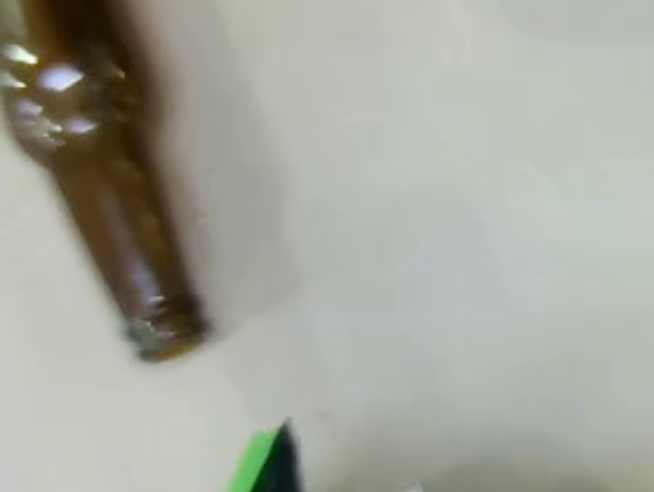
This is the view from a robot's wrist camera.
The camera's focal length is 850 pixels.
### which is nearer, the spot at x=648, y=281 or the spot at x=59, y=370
spot at x=648, y=281

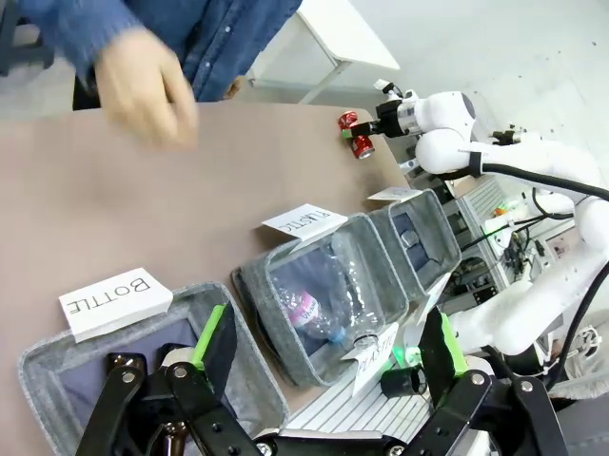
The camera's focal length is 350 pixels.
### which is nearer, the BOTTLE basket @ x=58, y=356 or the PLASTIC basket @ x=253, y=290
BOTTLE basket

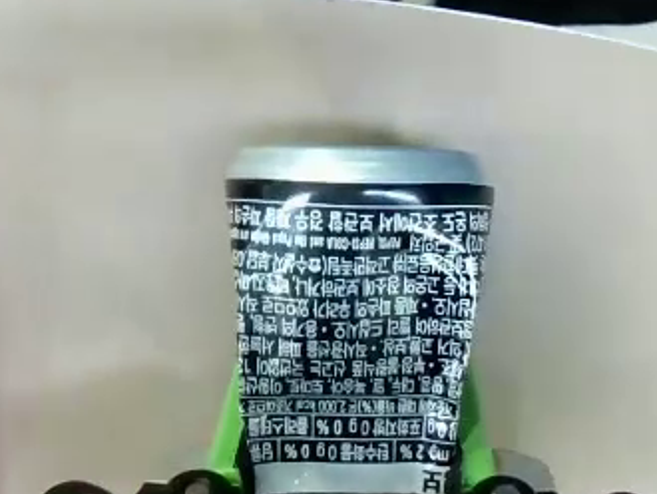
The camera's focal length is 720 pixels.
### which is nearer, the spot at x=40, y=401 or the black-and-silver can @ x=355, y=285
black-and-silver can @ x=355, y=285

